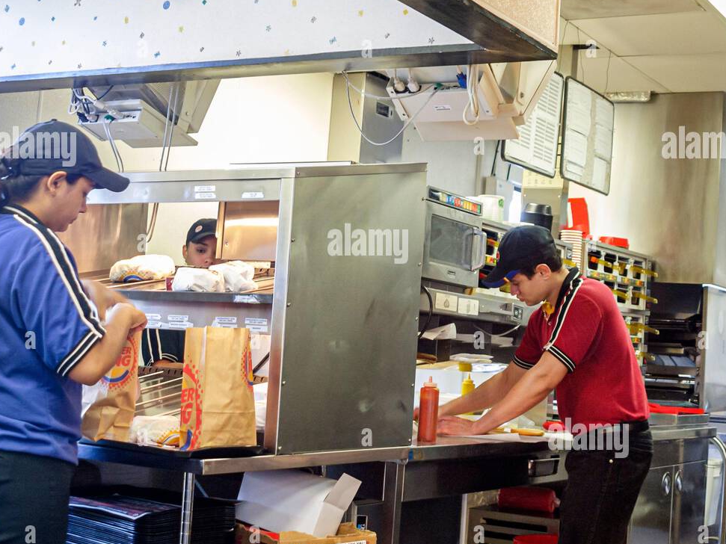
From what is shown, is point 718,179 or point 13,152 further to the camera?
point 718,179

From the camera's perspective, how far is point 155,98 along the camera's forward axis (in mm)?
3945

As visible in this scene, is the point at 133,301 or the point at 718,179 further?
the point at 718,179

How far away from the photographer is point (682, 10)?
5822 mm

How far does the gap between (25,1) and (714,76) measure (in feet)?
17.0

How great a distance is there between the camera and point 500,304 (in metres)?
4.62

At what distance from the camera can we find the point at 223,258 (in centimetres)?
368

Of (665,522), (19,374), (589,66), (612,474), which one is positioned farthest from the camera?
(589,66)

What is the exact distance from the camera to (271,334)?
9.38 ft

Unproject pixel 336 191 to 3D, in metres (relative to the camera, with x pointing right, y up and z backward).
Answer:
(-0.09, 0.25, -3.04)

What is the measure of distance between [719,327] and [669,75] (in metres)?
2.06

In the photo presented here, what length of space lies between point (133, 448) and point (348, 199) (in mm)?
1008

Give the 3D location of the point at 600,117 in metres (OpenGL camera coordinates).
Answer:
(1.60, 1.04, -6.50)

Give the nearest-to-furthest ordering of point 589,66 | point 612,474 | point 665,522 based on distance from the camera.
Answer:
point 612,474, point 665,522, point 589,66

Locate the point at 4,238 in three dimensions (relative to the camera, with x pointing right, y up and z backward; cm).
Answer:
(-87, 8, -235)

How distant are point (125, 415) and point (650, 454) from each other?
6.74ft

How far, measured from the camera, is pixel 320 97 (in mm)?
5915

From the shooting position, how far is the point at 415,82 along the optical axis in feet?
11.9

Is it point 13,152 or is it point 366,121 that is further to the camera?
point 366,121

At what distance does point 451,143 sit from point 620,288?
1.77 m

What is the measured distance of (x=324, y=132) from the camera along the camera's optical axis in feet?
19.5

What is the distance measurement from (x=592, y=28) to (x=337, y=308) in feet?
13.1

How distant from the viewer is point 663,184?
7.84m
